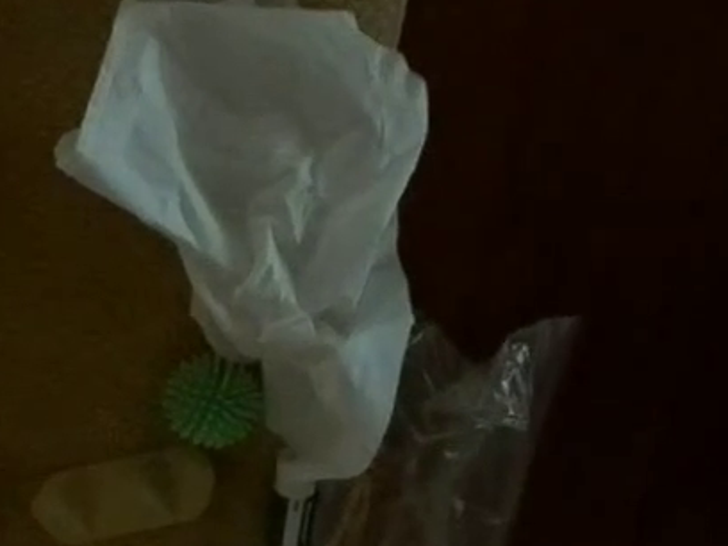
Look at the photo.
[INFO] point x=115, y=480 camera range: 546 mm.
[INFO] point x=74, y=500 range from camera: 547 mm.
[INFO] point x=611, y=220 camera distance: 553 mm.
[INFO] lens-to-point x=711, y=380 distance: 586 mm.
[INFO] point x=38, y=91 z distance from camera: 490 mm.
